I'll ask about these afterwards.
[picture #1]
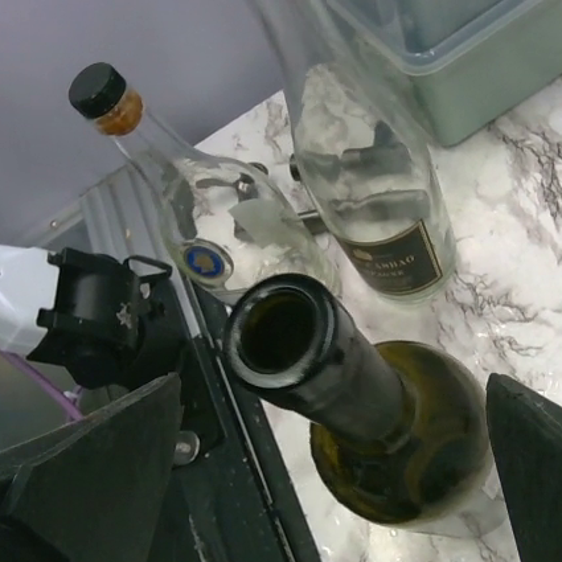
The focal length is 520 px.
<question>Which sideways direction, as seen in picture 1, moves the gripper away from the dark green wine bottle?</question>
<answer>Left.</answer>
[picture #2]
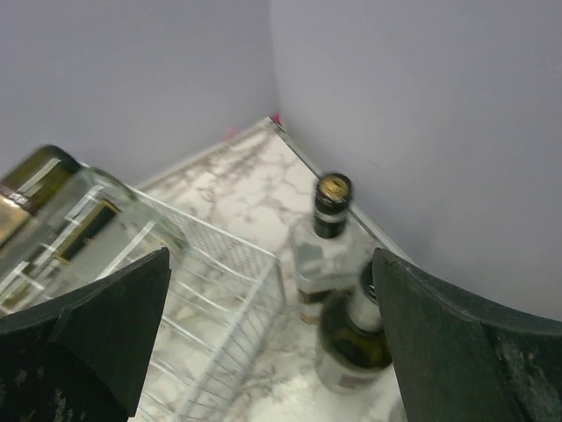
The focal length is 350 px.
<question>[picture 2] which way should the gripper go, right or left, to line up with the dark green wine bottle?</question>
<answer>Left.</answer>
